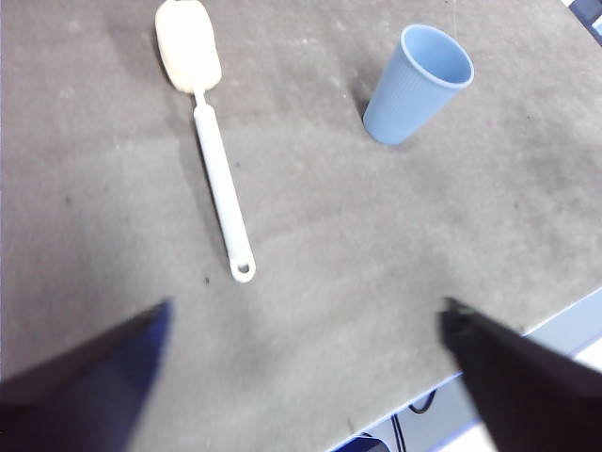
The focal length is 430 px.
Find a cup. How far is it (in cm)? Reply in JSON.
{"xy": [410, 70], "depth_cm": 40.8}
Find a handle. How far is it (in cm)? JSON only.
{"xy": [208, 129], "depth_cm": 38.8}
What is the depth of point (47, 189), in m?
0.329
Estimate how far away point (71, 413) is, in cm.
8.5
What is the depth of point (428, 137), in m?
0.528
